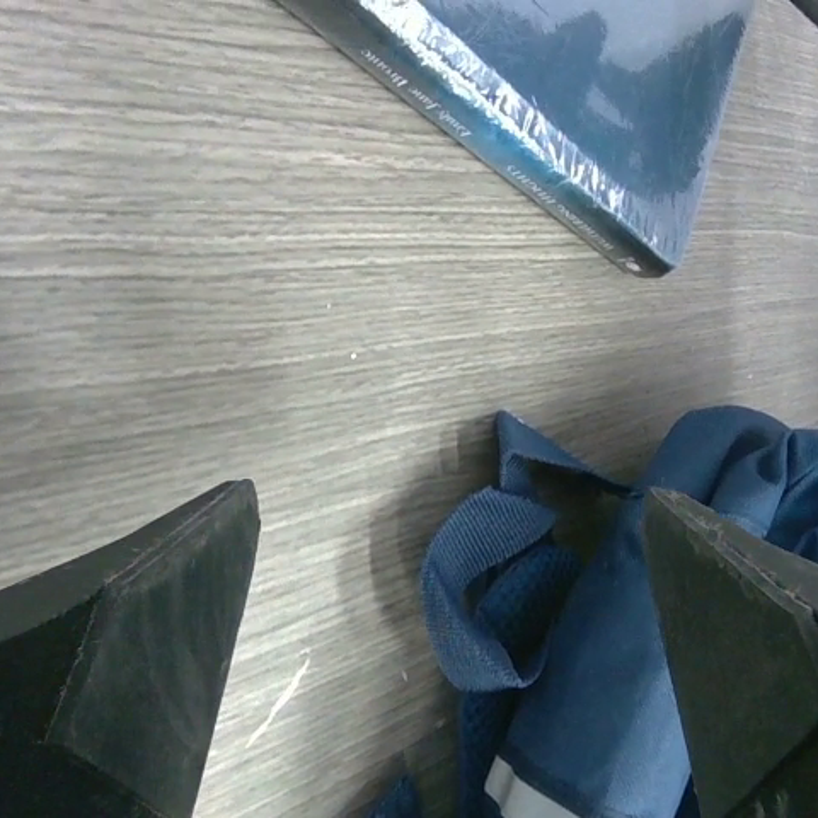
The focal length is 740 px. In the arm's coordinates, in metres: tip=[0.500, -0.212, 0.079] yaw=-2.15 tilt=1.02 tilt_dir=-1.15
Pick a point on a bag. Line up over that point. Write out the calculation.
Bag: pixel (547, 651)
Going straight down, the gripper lands at: (301, 469)
Offset right in the image ≈ 0.060 m
Offset up in the image ≈ -0.054 m
Image right, in the arm's axes = (cos(yaw), sin(yaw)) = (cos(-2.15), sin(-2.15)) = (-0.547, -0.837)
Image up, in the arm's axes = (-sin(yaw), cos(yaw)) = (0.837, -0.547)
Move = offset right * image right + offset up * image up = 0.060 * (-0.547, -0.837) + (-0.054) * (0.837, -0.547) = (-0.078, -0.021) m
Goal = tip + move = (0.500, -0.212) + (-0.078, -0.021) = (0.422, -0.233) m
Distance to move = sqrt((-0.078)^2 + (-0.021)^2) = 0.081 m
Lined up before moving (within 0.02 m)? 0.081 >= 0.02, so no
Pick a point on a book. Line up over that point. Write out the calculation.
Book: pixel (573, 86)
Going straight down, the gripper lands at: (301, 469)
Offset right in the image ≈ 0.075 m
Offset up in the image ≈ 0.109 m
Image right, in the arm's axes = (cos(yaw), sin(yaw)) = (cos(-2.15), sin(-2.15)) = (-0.547, -0.837)
Image up, in the arm's axes = (-sin(yaw), cos(yaw)) = (0.837, -0.547)
Move = offset right * image right + offset up * image up = 0.075 * (-0.547, -0.837) + 0.109 * (0.837, -0.547) = (0.050, -0.122) m
Goal = tip + move = (0.500, -0.212) + (0.050, -0.122) = (0.550, -0.334) m
Distance to move = sqrt(0.050^2 + (-0.122)^2) = 0.132 m
Lined up before moving (within 0.02 m)? 0.132 >= 0.02, so no
